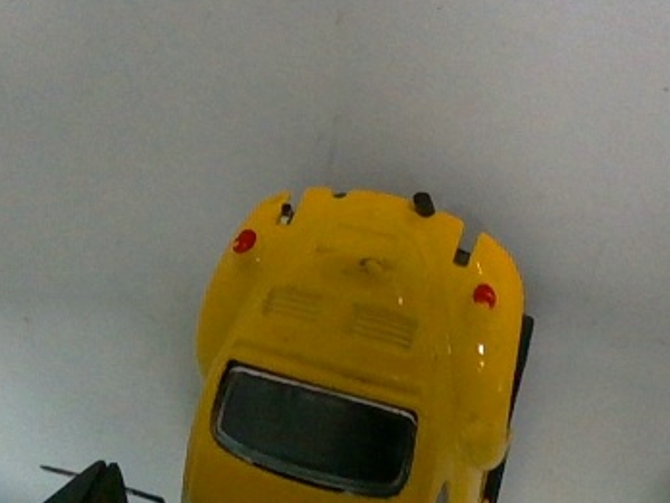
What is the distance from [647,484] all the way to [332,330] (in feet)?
0.20

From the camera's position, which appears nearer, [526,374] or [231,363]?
[231,363]

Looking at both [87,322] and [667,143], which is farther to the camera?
[87,322]

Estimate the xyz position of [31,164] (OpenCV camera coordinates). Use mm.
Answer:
(-51, -15, 133)

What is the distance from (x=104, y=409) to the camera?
0.15 metres

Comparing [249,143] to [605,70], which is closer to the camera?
[605,70]

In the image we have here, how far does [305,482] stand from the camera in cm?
8.8

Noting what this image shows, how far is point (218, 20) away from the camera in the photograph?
109 mm

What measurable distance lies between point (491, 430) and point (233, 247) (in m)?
0.04

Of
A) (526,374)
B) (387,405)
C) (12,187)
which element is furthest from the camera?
(12,187)

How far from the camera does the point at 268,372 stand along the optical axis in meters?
0.09

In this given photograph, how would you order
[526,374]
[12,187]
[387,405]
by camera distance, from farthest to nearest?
[12,187] → [526,374] → [387,405]

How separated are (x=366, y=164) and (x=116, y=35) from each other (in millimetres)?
42

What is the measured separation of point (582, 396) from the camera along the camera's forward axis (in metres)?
0.11

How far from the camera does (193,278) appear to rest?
0.427ft

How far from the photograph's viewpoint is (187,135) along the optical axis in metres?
0.12

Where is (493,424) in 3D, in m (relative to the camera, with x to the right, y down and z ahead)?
(0.018, 0.020, 0.088)

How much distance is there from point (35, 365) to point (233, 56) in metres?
0.08

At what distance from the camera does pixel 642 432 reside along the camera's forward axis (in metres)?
0.11

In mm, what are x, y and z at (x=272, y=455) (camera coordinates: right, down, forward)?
(-7, 24, 90)

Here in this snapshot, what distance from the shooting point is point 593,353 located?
0.357ft

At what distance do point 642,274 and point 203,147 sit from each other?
0.216 feet
